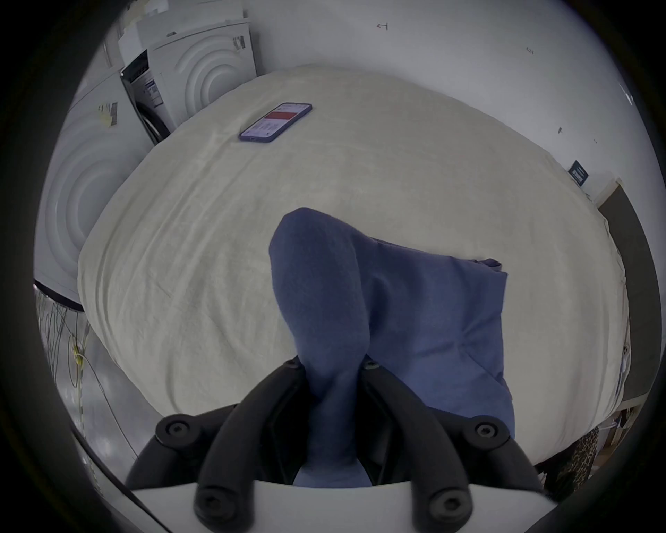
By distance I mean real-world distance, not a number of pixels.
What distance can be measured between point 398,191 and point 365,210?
0.059m

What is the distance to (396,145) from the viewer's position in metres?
0.276

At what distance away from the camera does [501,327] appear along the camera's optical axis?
158 mm

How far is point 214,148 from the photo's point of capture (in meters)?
0.280

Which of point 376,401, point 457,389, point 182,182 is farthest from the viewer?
point 182,182

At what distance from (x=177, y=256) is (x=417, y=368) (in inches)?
11.31

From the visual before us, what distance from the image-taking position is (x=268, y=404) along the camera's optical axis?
0.059 meters

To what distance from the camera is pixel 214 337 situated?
0.155 meters

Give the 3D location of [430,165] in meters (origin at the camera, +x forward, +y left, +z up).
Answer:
(0.260, -0.152, 0.161)

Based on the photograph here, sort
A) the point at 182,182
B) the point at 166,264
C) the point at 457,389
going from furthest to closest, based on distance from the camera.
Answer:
the point at 182,182 > the point at 166,264 > the point at 457,389

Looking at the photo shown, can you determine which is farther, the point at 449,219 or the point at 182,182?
the point at 182,182

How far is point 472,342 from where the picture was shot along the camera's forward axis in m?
0.158

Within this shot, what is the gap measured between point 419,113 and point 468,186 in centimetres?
27.2

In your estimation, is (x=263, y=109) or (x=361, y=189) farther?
(x=263, y=109)

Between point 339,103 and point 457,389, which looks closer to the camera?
point 457,389

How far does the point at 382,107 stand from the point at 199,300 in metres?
0.507

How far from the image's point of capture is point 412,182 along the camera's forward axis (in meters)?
0.241

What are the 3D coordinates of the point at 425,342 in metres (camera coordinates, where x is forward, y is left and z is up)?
(0.159, -0.084, -0.069)

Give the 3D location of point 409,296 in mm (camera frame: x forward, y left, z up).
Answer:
(162, -66, -26)

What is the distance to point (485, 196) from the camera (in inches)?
9.52

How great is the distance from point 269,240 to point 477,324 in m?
0.234

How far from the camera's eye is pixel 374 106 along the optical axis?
34.7 cm

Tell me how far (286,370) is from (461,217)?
0.263 meters
